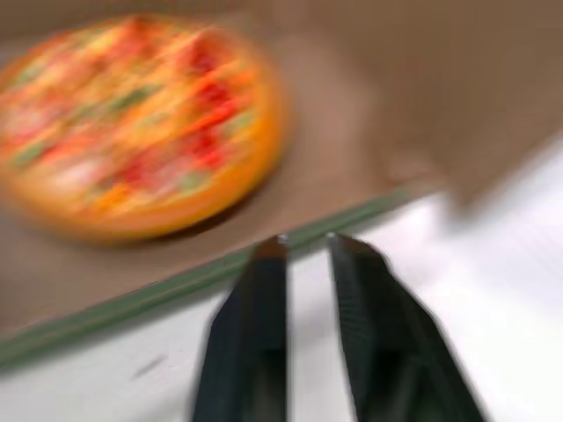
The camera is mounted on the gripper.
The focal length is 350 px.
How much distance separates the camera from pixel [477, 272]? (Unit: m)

0.197 m

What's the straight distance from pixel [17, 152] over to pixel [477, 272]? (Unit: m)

0.261 m

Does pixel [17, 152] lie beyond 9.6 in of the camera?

No

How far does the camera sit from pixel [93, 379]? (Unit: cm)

14.9 cm

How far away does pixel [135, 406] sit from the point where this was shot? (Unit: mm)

146 mm

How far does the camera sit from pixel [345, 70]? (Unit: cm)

25.9 cm

